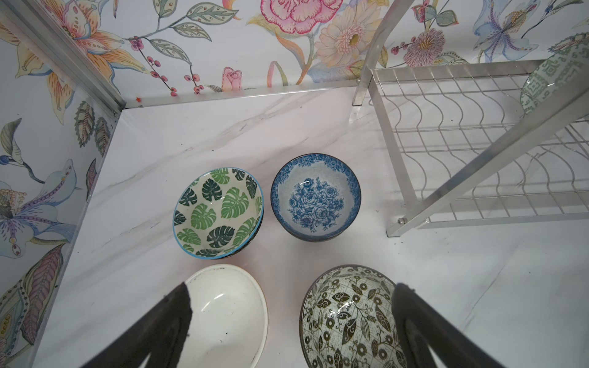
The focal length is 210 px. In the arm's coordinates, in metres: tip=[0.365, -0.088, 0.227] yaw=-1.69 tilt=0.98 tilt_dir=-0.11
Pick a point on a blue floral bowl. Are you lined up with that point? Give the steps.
Blue floral bowl: pixel (316, 197)
Spot straight below the gripper: (294, 300)
Gap right in the image ≈ 0.035 m
Gap up in the image ≈ 0.129 m
Image right, in the arm's axes = (cos(yaw), sin(yaw)) = (cos(-1.69), sin(-1.69)) = (-0.119, -0.993)
Image up, in the arm's axes = (-sin(yaw), cos(yaw)) = (0.993, -0.119)
Move = gap right × image right + gap up × image up = 0.035 × (-0.119, -0.993) + 0.129 × (0.993, -0.119) = (0.124, -0.050) m
Goal = tip + move = (0.365, -0.088) + (0.124, -0.050) = (0.489, -0.138) m
Distance to move = √(0.124² + (-0.050)²) = 0.134 m
Lined up (within 0.02 m)? 0.134 ≥ 0.02, so no
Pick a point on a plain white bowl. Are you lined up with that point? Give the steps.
Plain white bowl: pixel (225, 340)
Spot straight below the gripper: (294, 300)
Gap right in the image ≈ -0.088 m
Gap up in the image ≈ -0.042 m
Image right, in the arm's axes = (cos(yaw), sin(yaw)) = (cos(-1.69), sin(-1.69)) = (-0.119, -0.993)
Image up, in the arm's axes = (-sin(yaw), cos(yaw)) = (0.993, -0.119)
Move = gap right × image right + gap up × image up = -0.088 × (-0.119, -0.993) + (-0.042) × (0.993, -0.119) = (-0.031, 0.092) m
Goal = tip + move = (0.365, -0.088) + (-0.031, 0.092) = (0.334, 0.004) m
Distance to move = √((-0.031)² + 0.092²) = 0.097 m
Lined up (within 0.02 m)? 0.097 ≥ 0.02, so no
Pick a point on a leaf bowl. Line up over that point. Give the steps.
Leaf bowl: pixel (217, 216)
Spot straight below the gripper: (294, 300)
Gap right in the image ≈ -0.114 m
Gap up in the image ≈ 0.104 m
Image right, in the arm's axes = (cos(yaw), sin(yaw)) = (cos(-1.69), sin(-1.69)) = (-0.119, -0.993)
Image up, in the arm's axes = (-sin(yaw), cos(yaw)) = (0.993, -0.119)
Move = gap right × image right + gap up × image up = -0.114 × (-0.119, -0.993) + 0.104 × (0.993, -0.119) = (0.117, 0.101) m
Goal = tip + move = (0.365, -0.088) + (0.117, 0.101) = (0.482, 0.013) m
Distance to move = √(0.117² + 0.101²) = 0.155 m
Lined up before moving (within 0.02 m)? 0.155 ≥ 0.02, so no
